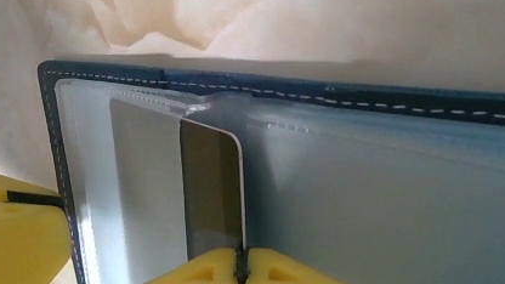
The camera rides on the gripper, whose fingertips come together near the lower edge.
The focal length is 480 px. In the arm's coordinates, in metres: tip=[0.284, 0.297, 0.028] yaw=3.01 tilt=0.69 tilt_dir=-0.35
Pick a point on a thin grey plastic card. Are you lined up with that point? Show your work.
Thin grey plastic card: pixel (213, 187)
Going straight down, the gripper lands at: (288, 238)
Offset right in the image: about -0.018 m
Offset up in the image: about 0.008 m
Image right, in the arm's axes = (cos(yaw), sin(yaw)) = (cos(3.01), sin(3.01)) = (-0.991, 0.131)
Image up, in the arm's axes = (-sin(yaw), cos(yaw)) = (-0.131, -0.991)
Move = offset right * image right + offset up * image up = -0.018 * (-0.991, 0.131) + 0.008 * (-0.131, -0.991) = (0.017, -0.010) m
New position = tip + move = (0.284, 0.297) + (0.017, -0.010) = (0.301, 0.287) m
Distance to move = sqrt(0.017^2 + (-0.010)^2) = 0.01972 m
Lined up (within 0.02 m)? 0.01972 < 0.02, so yes
